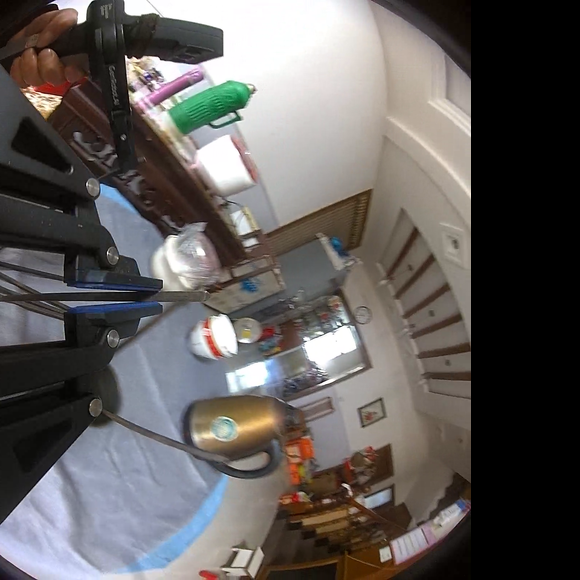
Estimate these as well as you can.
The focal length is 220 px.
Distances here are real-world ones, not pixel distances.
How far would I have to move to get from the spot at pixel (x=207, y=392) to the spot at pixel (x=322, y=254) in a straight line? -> 2800 mm.
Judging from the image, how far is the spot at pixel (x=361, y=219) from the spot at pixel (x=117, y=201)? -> 3484 mm.
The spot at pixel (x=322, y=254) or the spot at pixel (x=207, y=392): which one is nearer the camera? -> The spot at pixel (x=207, y=392).
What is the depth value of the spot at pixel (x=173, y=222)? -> 740 mm.
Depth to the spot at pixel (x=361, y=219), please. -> 2759 mm.
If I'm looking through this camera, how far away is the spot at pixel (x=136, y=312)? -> 95 mm.
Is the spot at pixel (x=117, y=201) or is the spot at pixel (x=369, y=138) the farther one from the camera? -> The spot at pixel (x=369, y=138).
